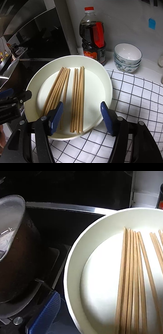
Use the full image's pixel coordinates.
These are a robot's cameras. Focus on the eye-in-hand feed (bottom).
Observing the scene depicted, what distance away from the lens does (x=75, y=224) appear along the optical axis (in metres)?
0.375

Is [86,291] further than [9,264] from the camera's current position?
Yes

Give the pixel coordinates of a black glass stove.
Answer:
(67, 230)

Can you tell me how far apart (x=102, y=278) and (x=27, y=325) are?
0.190 metres

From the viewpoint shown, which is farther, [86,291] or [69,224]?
[69,224]

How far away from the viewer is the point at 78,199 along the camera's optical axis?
38.7cm

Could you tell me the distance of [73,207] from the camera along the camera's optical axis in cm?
41.2

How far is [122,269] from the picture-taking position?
241 mm

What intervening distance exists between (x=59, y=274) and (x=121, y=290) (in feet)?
0.439

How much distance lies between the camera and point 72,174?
0.324 m

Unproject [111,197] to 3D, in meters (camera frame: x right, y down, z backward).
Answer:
(0.073, -0.144, -0.338)

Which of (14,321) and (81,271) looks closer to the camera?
(14,321)

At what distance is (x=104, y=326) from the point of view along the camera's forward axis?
19.8 centimetres

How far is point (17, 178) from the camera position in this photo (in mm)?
412

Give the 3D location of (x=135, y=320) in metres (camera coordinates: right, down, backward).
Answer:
(0.082, 0.111, -0.191)

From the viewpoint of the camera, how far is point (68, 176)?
1.100 ft

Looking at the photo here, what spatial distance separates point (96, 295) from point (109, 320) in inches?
1.96

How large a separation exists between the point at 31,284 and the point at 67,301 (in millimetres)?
94
